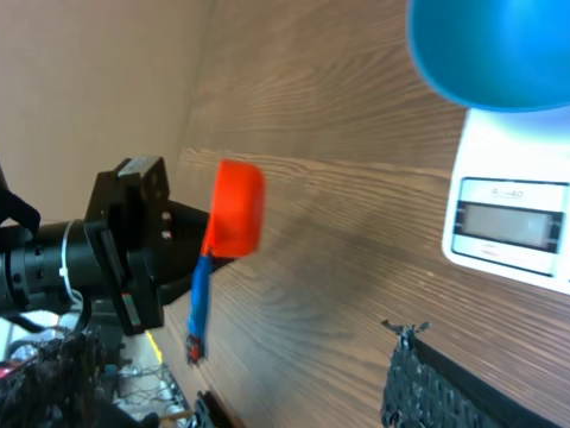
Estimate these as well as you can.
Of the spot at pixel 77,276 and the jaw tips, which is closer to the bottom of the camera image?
the jaw tips
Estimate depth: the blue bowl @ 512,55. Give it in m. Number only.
0.239
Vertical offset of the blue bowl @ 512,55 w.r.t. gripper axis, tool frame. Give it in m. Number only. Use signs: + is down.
-0.061
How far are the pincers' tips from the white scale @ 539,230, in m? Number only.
0.221
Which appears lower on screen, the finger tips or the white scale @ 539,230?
the finger tips
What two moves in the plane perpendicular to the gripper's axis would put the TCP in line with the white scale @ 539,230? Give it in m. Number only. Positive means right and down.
[0.173, 0.034]
